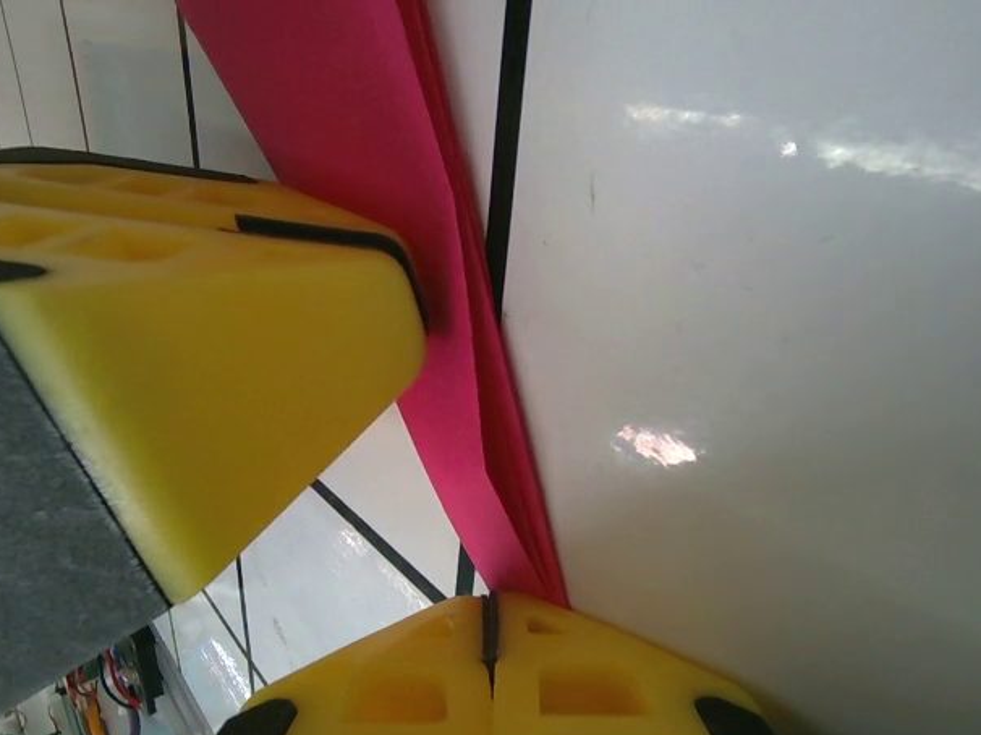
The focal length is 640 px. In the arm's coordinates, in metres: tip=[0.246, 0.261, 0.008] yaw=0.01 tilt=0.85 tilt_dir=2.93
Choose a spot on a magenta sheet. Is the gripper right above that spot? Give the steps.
Magenta sheet: pixel (335, 84)
Going straight down, the gripper lands at: (512, 620)
Gap right in the image ≈ -0.027 m
Gap up in the image ≈ 0.076 m
Image right, in the arm's axes = (cos(yaw), sin(yaw)) = (cos(0.01), sin(0.01)) = (1.000, 0.010)
Image up, in the arm's axes = (-sin(yaw), cos(yaw)) = (-0.010, 1.000)
Move = gap right × image right + gap up × image up = -0.027 × (1.000, 0.010) + 0.076 × (-0.010, 1.000) = (-0.028, 0.076) m
Target = tip + move = (0.246, 0.261) + (-0.028, 0.076) = (0.218, 0.337) m
Length of the move = √((-0.028)² + 0.076²) = 0.081 m
Lined up (within 0.02 m)? 0.081 ≥ 0.02, so no
